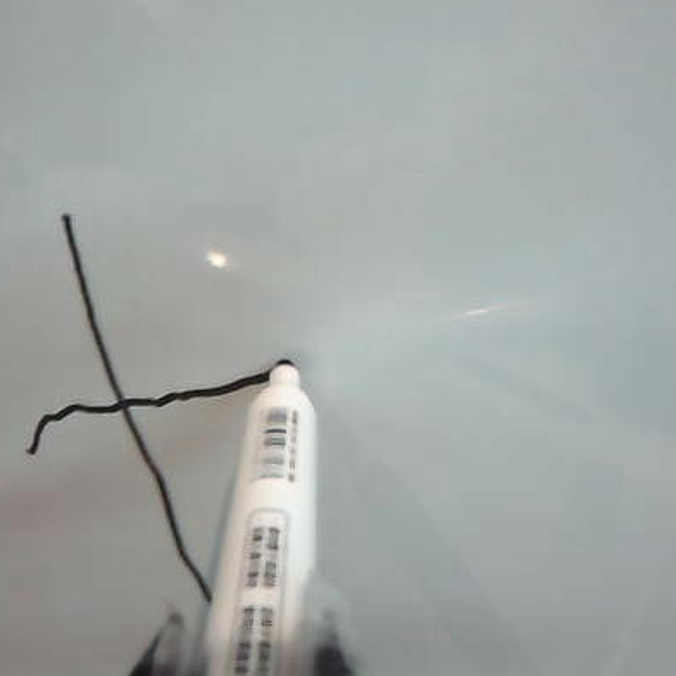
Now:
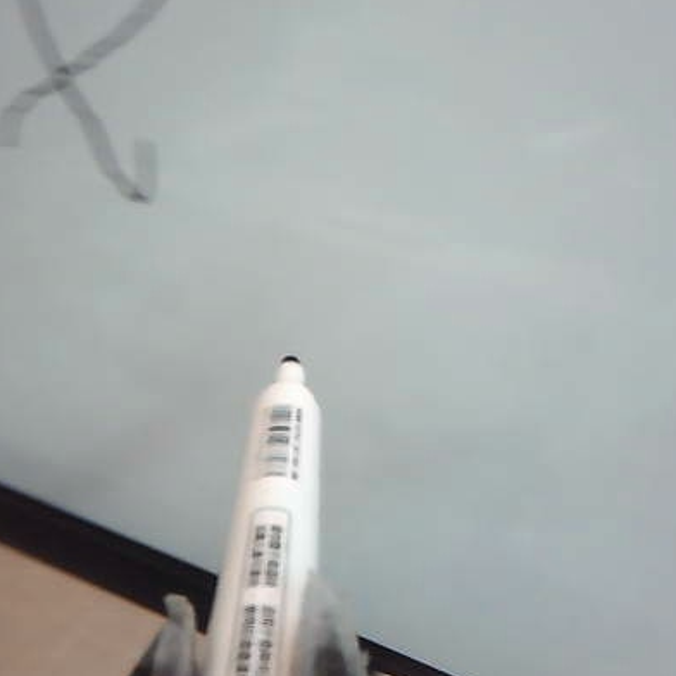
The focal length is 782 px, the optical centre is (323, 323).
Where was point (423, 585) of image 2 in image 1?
out of view
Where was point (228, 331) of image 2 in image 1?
out of view
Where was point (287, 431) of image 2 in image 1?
moved
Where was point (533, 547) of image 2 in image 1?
out of view
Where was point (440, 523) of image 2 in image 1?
out of view
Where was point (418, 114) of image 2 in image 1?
out of view
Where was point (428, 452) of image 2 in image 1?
out of view
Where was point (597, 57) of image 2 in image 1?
out of view
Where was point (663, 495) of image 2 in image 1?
out of view
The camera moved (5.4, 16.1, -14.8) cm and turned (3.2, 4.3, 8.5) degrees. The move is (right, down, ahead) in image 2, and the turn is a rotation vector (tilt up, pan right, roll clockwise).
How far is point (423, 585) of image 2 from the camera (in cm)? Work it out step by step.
Match in image 1: out of view, so can't triangulate
Estimated depth: about 36.5 cm
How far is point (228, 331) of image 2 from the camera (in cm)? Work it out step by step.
Match in image 1: out of view, so can't triangulate
Estimated depth: about 36.8 cm
